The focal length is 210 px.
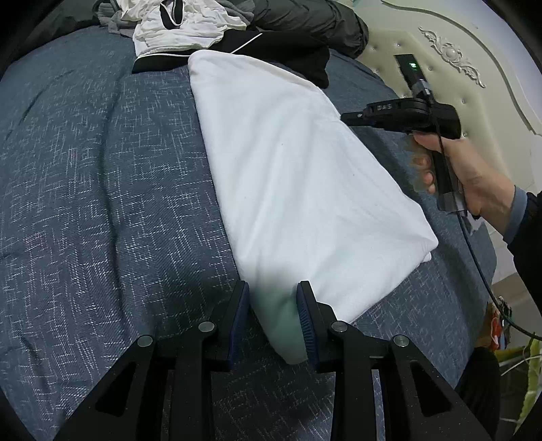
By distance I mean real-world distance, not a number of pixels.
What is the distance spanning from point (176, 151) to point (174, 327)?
13.3 cm

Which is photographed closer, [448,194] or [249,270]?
[249,270]

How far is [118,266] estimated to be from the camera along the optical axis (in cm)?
10.5

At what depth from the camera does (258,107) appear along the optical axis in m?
0.202

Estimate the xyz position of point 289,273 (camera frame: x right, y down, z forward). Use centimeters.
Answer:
(1.3, 3.0, 13.9)

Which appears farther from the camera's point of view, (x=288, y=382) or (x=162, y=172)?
(x=162, y=172)

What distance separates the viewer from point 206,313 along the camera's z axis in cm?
12.0

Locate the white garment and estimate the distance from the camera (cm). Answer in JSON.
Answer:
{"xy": [288, 163], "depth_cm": 18.5}

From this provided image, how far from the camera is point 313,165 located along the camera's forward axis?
7.78 inches

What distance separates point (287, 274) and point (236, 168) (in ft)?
0.302

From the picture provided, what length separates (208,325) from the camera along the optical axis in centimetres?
7.5

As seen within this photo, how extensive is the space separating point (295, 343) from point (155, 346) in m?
0.088

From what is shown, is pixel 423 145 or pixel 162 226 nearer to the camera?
pixel 162 226

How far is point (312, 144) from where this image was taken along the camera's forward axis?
0.211 meters

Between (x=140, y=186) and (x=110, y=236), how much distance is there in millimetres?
44

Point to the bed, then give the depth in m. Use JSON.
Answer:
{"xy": [101, 169], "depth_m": 0.115}

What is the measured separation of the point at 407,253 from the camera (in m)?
0.185

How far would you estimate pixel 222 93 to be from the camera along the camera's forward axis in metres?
0.188

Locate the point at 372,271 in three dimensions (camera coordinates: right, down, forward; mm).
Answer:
(86, 36, 159)
